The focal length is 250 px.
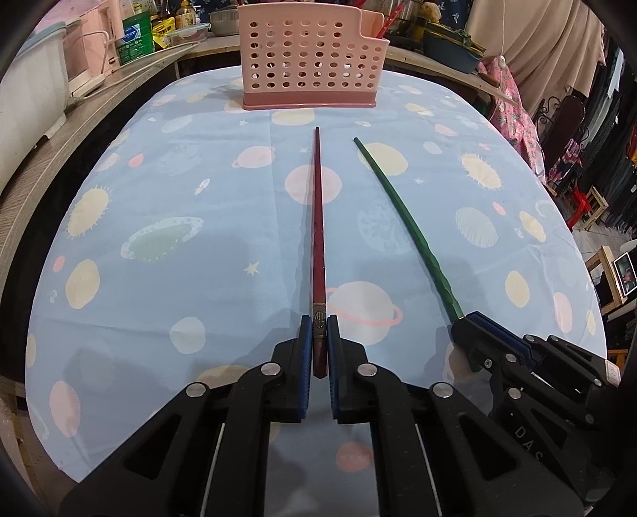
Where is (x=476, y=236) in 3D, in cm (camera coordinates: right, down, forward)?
(14.1, -2.0, 18.7)

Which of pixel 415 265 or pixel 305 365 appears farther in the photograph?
pixel 415 265

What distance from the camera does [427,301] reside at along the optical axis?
15.2cm

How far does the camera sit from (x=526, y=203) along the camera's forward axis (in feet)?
0.745

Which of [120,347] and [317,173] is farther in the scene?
[317,173]

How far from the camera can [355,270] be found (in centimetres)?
16.0

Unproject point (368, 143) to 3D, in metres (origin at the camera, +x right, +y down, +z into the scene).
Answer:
(0.052, -0.121, 0.237)

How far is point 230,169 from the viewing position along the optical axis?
0.201m

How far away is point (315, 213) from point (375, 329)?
0.092 metres

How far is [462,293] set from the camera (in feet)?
0.516

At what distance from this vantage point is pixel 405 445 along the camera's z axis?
4.2 centimetres

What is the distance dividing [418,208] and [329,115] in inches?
6.42

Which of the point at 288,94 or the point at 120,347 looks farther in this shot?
the point at 288,94

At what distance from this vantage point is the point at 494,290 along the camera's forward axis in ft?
0.526

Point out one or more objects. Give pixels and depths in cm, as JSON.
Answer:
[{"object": "pale blue planet-print cloth", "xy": [167, 247], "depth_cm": 15.7}, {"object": "dark red chopstick", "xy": [319, 223], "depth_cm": 17.2}, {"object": "pink perforated utensil basket", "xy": [311, 60], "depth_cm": 22.0}]

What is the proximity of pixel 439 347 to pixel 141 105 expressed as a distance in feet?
1.855

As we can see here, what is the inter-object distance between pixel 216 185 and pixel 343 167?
114 mm

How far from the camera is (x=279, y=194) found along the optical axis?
18.9 cm
